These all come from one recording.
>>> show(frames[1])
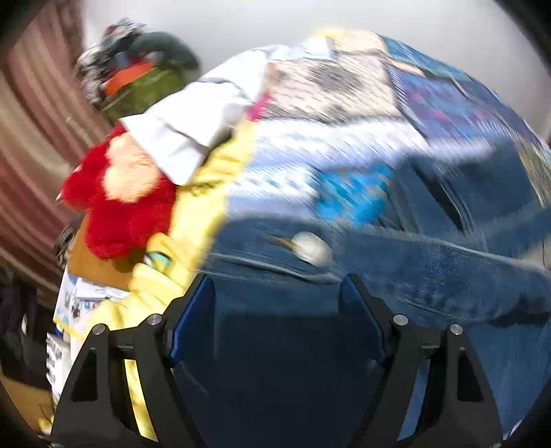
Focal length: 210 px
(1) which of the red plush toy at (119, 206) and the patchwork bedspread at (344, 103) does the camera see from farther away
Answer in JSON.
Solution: {"estimate": "patchwork bedspread"}
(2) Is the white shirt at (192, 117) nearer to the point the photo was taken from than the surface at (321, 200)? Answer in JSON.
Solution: {"estimate": false}
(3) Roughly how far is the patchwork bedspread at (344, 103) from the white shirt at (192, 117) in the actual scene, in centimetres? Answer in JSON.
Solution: {"estimate_cm": 26.0}
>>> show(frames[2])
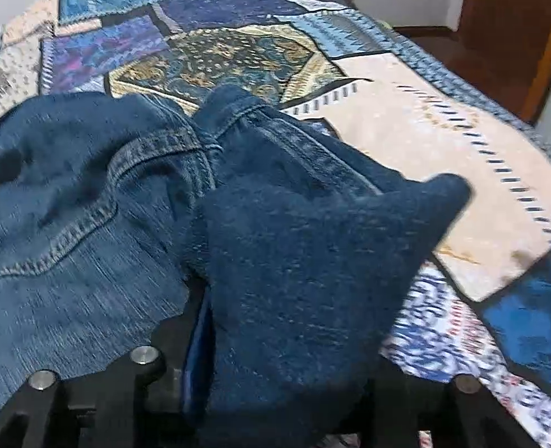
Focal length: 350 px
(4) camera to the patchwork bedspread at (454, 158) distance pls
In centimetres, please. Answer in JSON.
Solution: {"estimate_cm": 24.2}
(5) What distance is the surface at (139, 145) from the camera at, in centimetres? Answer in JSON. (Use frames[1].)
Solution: {"estimate_cm": 27.6}
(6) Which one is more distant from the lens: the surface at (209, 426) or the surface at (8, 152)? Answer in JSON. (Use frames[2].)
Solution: {"estimate": "surface at (8, 152)"}
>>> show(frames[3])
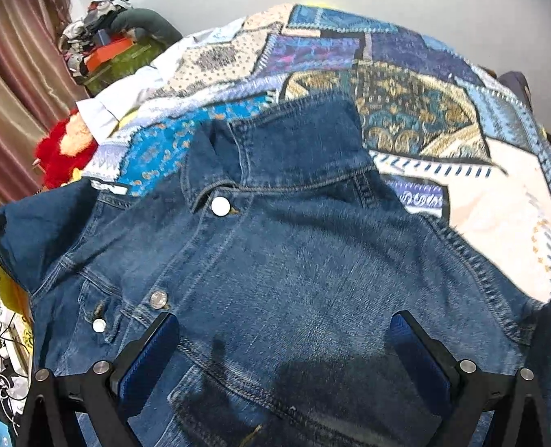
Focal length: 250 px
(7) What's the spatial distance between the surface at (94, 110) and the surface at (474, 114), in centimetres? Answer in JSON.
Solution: {"estimate_cm": 77.5}
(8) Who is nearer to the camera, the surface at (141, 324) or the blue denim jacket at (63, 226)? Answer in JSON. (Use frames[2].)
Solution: {"estimate": "surface at (141, 324)"}
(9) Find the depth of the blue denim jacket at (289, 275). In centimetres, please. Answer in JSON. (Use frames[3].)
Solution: {"estimate_cm": 16.5}
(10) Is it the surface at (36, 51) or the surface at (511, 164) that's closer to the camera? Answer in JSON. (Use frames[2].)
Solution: {"estimate": "surface at (511, 164)"}
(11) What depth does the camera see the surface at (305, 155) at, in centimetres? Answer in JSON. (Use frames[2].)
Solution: {"estimate_cm": 15.5}
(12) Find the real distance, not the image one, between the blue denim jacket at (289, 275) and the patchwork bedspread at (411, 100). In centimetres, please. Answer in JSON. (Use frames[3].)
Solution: {"estimate_cm": 22.2}
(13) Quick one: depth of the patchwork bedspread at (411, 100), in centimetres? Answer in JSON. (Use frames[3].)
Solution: {"estimate_cm": 21.6}
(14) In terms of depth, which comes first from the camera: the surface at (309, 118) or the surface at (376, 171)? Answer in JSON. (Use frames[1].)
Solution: {"estimate": "surface at (376, 171)"}
